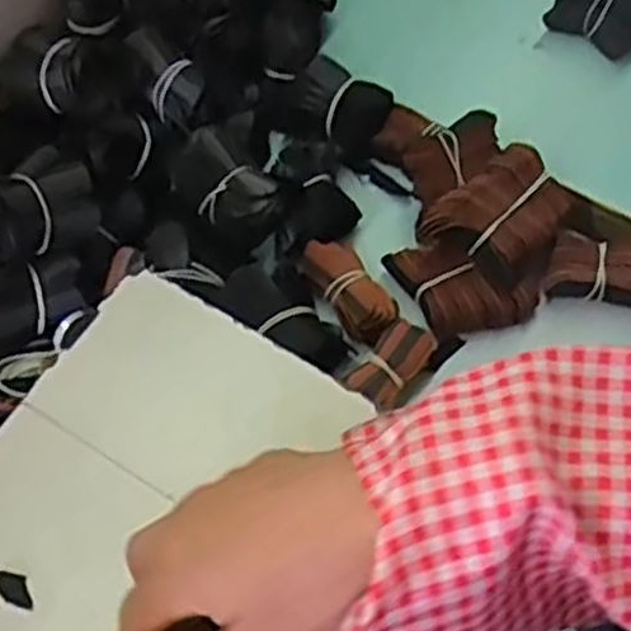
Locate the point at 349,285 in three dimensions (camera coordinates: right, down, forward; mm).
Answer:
(23, -20, 575)

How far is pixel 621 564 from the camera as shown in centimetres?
28.6

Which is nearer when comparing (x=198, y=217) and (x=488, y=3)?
(x=198, y=217)

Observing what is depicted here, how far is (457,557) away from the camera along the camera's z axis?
27.2 cm

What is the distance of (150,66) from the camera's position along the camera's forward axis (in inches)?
23.42

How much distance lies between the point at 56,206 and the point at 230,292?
4.62 inches

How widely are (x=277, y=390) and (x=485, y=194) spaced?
0.213 meters

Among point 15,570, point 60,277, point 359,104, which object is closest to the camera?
point 15,570

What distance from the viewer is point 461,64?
0.733 meters

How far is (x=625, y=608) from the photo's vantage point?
0.927 ft

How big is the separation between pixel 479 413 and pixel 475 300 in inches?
11.20

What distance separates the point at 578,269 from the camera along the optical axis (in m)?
0.565

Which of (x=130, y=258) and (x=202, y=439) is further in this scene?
(x=130, y=258)

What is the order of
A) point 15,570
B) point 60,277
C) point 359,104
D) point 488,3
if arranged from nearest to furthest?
point 15,570 < point 60,277 < point 359,104 < point 488,3

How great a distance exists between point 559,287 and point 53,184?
1.090ft

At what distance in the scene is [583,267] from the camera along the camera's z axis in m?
0.566

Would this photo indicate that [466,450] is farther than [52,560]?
No

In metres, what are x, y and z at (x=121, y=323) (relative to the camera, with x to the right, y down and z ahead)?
(-0.097, 0.004, 0.452)

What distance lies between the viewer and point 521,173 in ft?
1.865

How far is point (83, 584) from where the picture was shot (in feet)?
1.313

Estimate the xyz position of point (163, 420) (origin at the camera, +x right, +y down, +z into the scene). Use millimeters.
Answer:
(-73, 51, 429)

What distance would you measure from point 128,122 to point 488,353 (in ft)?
0.927

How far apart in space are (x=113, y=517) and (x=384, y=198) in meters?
0.317
